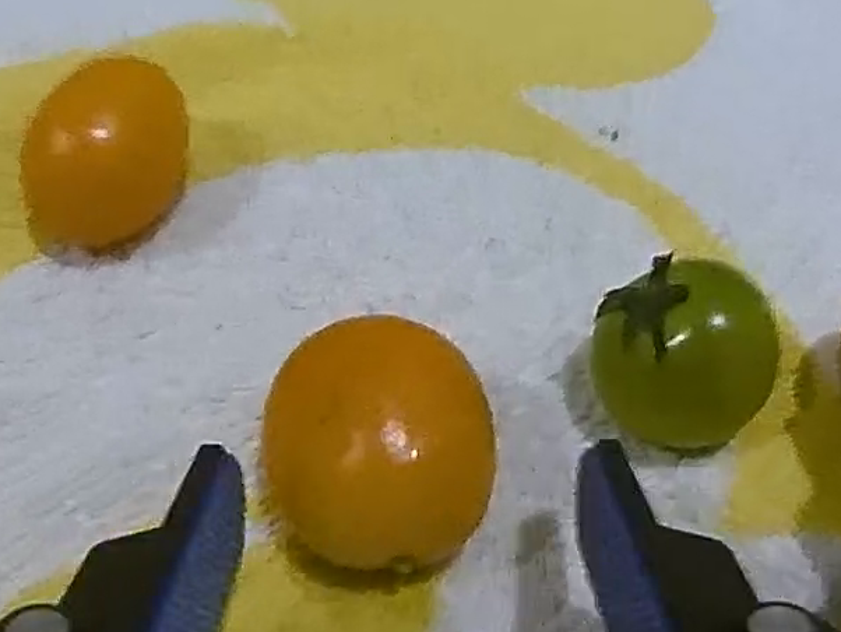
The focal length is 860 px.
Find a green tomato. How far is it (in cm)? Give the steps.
Location: (688, 353)
Edge pixels: (660, 451), (708, 259)
Span in pixels = √((708 - 660)² + (451 - 259)²) = 198 px
Real span ≈ 3.5 cm
Distance from the camera = focal length × real span / span in pixels = 860 × 3.5 / 198 = 15.2 cm
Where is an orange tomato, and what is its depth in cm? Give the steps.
Location: (380, 441)
Edge pixels: (378, 315), (378, 576)
Span in pixels = 576 - 315 = 261 px
Real span ≈ 4.1 cm
Distance from the camera = focal length × real span / span in pixels = 860 × 4.1 / 261 = 13.5 cm
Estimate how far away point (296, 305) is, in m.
0.172
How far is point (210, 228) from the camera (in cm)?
18.4
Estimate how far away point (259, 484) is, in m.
0.146
